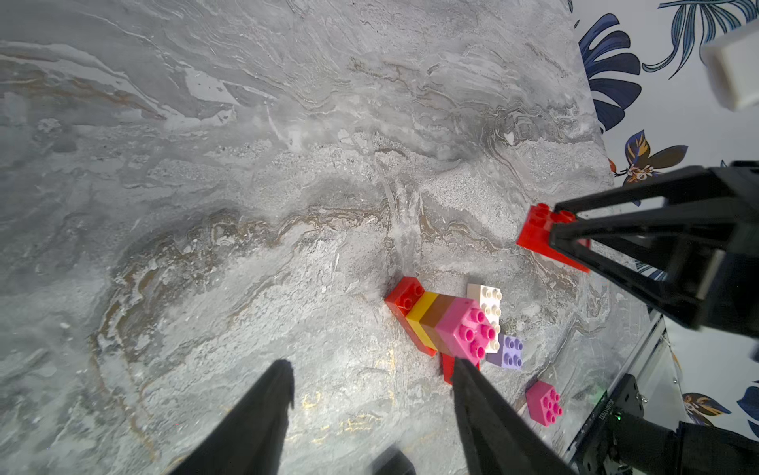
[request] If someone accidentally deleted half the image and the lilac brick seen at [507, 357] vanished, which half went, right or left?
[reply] right
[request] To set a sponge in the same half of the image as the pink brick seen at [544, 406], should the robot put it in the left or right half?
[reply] right
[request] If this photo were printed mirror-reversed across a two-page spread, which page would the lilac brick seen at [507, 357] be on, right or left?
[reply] left
